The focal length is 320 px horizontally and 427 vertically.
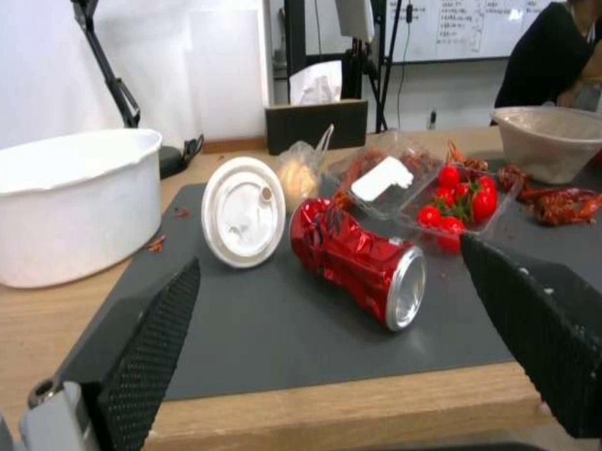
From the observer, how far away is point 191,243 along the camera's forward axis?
0.404 m

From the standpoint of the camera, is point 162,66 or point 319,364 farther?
point 162,66

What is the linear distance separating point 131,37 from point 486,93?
3.090 meters

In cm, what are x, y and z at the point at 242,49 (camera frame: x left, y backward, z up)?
(13.1, -71.1, 29.6)

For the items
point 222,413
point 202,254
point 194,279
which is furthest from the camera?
point 202,254

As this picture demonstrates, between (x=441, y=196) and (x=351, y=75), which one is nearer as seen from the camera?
(x=441, y=196)

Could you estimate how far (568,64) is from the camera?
5.317ft

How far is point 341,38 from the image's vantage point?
2511 millimetres

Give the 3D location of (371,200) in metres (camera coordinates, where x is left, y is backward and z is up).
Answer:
(-0.090, -0.411, 0.023)

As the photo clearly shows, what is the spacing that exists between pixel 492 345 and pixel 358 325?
10.4 cm

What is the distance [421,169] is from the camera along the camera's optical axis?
19.65 inches

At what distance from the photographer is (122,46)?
727mm

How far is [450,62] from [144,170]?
2.855m

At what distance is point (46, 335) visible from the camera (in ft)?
0.938

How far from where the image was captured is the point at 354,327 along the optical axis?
269mm

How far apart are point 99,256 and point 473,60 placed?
305.2 cm

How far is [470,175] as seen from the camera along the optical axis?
48.6 centimetres

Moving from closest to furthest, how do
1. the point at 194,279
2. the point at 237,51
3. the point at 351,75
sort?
the point at 194,279
the point at 237,51
the point at 351,75

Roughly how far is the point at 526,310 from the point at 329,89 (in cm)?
69.8

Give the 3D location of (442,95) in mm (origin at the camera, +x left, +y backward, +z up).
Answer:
(-1282, -2890, 890)

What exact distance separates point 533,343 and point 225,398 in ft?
0.633

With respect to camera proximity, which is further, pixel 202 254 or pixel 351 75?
pixel 351 75

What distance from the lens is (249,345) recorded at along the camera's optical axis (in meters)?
0.260
